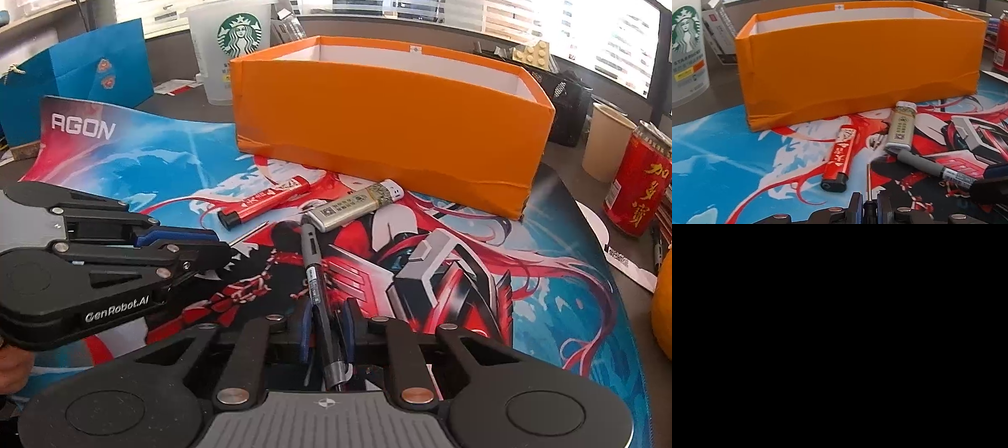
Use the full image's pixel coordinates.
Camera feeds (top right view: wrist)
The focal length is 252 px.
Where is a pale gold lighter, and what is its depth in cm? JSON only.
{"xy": [901, 126], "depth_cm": 24.6}
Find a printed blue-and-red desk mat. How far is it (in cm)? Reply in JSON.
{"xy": [687, 161], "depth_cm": 21.2}
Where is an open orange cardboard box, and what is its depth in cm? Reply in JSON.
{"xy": [859, 66], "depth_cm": 24.9}
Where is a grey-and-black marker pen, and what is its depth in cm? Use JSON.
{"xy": [926, 166], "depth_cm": 20.4}
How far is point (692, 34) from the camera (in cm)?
29.3
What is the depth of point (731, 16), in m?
0.430
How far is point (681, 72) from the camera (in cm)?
29.7
